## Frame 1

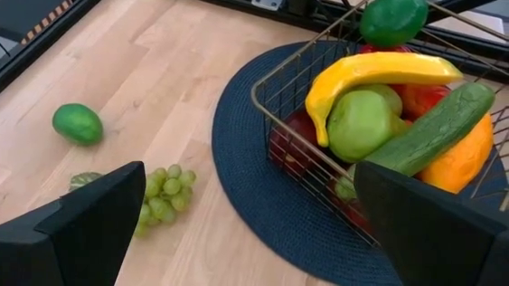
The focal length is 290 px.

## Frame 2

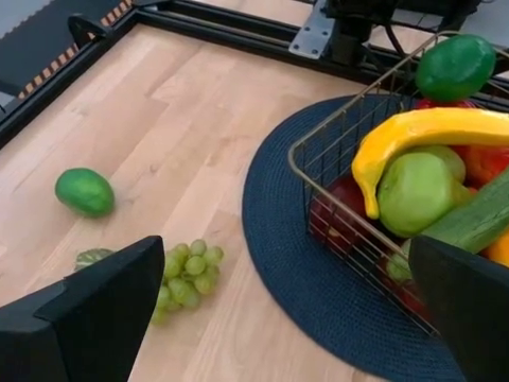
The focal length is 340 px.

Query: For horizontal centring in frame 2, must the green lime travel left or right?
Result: right
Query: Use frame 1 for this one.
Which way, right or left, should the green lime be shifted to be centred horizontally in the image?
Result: right
